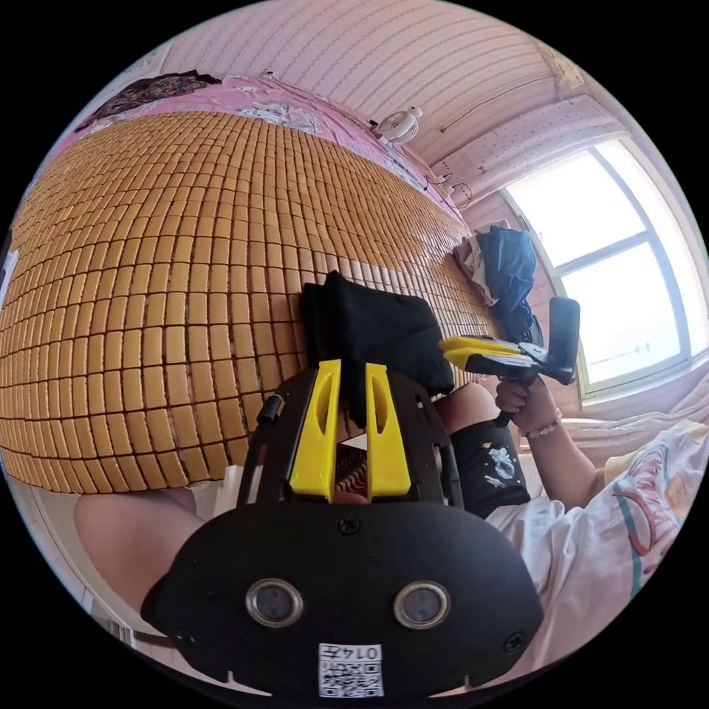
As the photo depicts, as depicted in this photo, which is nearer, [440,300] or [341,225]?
[341,225]

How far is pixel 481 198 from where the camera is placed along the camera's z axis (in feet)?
3.760

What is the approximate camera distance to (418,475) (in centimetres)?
6.3

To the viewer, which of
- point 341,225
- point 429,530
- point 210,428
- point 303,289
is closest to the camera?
point 429,530

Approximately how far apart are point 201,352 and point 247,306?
0.233ft

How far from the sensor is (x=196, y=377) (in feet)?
0.520

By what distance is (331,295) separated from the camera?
23.5 centimetres

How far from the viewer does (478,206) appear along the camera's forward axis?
1.221 meters

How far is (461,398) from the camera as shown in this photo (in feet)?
1.472

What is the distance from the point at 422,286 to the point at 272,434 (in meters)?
0.451

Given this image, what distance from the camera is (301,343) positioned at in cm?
23.6

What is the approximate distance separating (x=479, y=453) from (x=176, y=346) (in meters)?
0.466

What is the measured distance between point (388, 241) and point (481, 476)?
49.9 cm

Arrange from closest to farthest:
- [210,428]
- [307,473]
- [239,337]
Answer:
[307,473] → [210,428] → [239,337]

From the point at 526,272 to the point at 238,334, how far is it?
892 millimetres

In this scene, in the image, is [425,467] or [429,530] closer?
[429,530]

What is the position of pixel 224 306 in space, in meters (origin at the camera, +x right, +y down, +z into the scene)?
(-0.141, -0.059, 0.188)

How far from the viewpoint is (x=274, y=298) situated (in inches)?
8.89

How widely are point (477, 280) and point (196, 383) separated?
795 millimetres

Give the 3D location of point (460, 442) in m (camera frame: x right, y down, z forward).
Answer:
(0.199, 0.156, 0.358)

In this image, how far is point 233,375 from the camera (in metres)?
0.182

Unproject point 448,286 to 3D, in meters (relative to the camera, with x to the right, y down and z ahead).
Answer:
(0.257, -0.213, 0.535)
